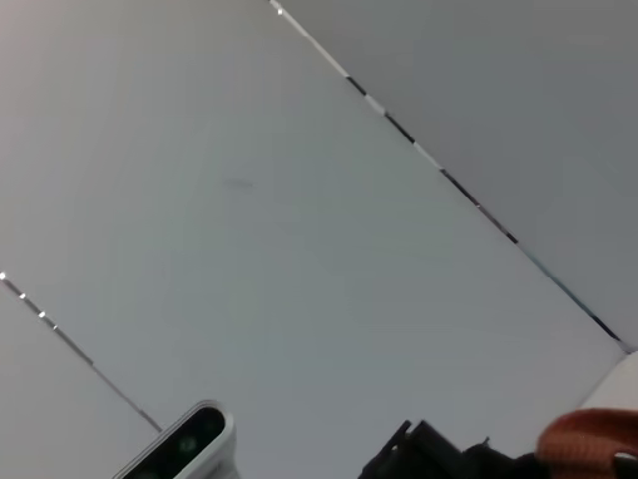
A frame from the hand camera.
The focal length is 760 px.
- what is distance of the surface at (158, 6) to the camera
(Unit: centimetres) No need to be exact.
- 87 cm.
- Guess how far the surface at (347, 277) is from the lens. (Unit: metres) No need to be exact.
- 0.85 m.
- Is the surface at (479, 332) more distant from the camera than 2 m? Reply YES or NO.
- NO.
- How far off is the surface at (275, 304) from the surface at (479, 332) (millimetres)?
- 235 mm.
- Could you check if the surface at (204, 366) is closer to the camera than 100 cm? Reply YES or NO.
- YES.
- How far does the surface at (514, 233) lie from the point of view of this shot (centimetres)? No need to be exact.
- 87 cm.
